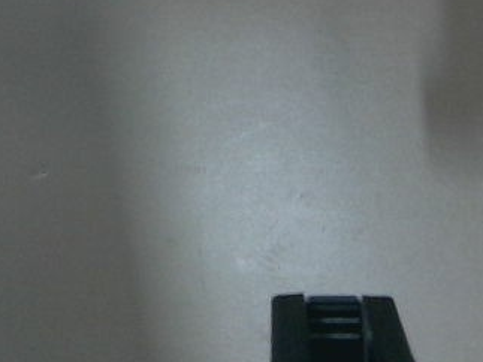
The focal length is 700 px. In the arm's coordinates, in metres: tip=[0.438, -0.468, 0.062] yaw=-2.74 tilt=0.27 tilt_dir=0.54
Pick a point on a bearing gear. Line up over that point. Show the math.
Bearing gear: pixel (337, 308)
Where the gripper would land: (332, 340)
Error right in the image: about 0.002 m
Error up in the image: about 0.011 m
Image right, in the arm's axes = (cos(yaw), sin(yaw)) = (cos(-2.74), sin(-2.74)) = (-0.920, -0.391)
Image up, in the arm's axes = (-sin(yaw), cos(yaw)) = (0.391, -0.920)
Move = error right * image right + error up * image up = 0.002 * (-0.920, -0.391) + 0.011 * (0.391, -0.920) = (0.002, -0.011) m
Target = tip + move = (0.438, -0.468) + (0.002, -0.011) = (0.440, -0.479) m
Distance to move = sqrt(0.002^2 + (-0.011)^2) = 0.011 m
Already lined up (within 0.02 m)? 0.011 < 0.02, so yes
